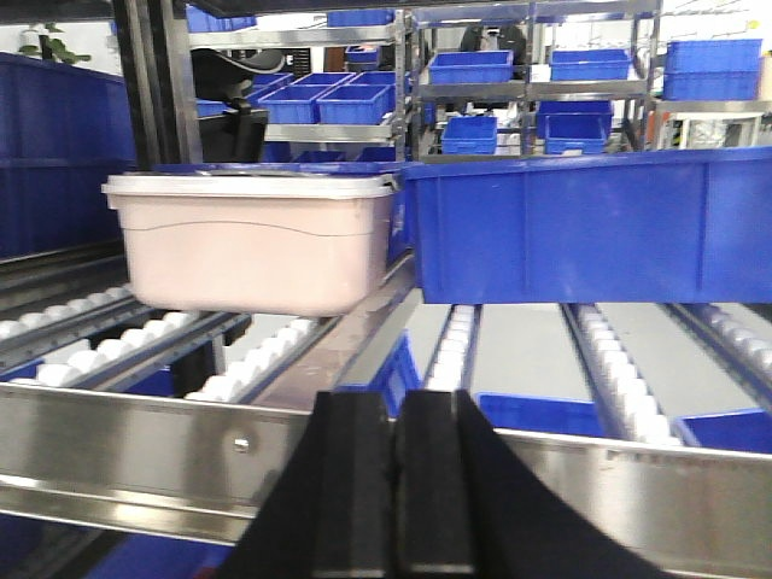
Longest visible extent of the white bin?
11.6 in
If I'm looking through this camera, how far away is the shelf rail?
15.6 in
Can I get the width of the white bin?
6.1 in
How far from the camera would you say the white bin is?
25.4 in
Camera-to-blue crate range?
26.3 in
